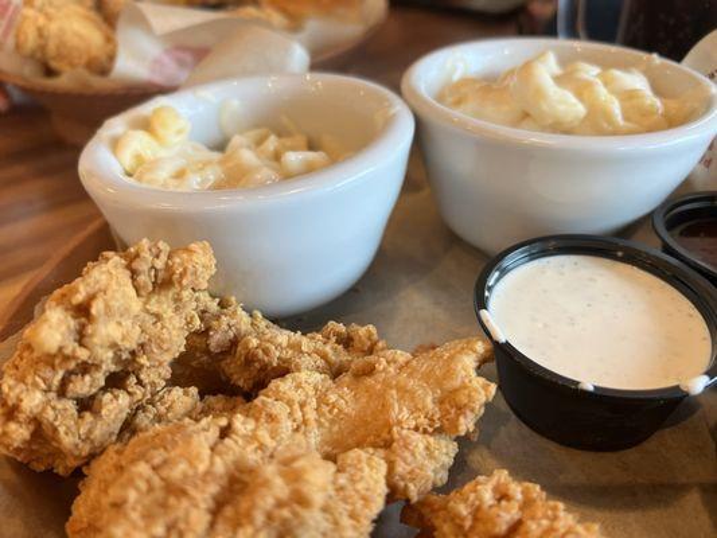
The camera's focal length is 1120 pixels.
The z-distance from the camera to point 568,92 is 14.6in.
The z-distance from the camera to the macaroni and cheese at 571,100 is 14.4in.
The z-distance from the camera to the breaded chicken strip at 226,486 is 10.1in.
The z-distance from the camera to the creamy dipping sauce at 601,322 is 12.9in.
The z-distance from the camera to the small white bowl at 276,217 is 12.7in.
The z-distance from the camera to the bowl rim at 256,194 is 12.6in.
